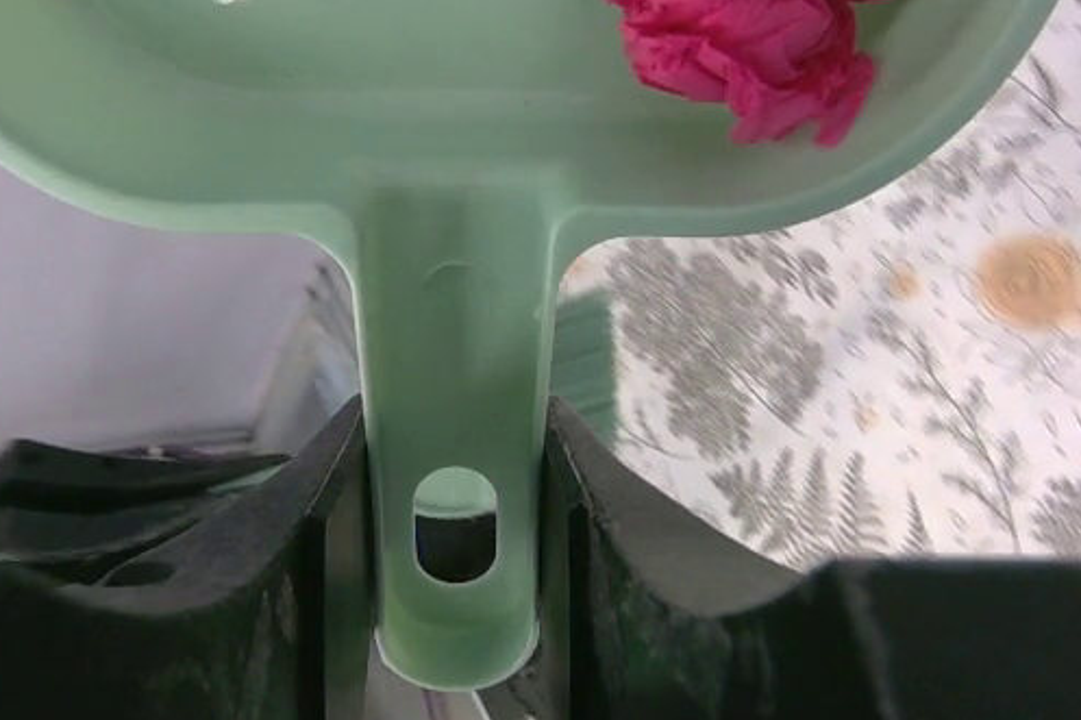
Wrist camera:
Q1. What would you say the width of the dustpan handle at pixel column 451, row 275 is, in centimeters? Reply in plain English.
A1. The estimated width of the dustpan handle at pixel column 451, row 275 is 2.5 cm.

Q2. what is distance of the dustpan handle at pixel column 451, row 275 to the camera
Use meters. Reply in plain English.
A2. The dustpan handle at pixel column 451, row 275 lies at roughly 0.112 m from the camera.

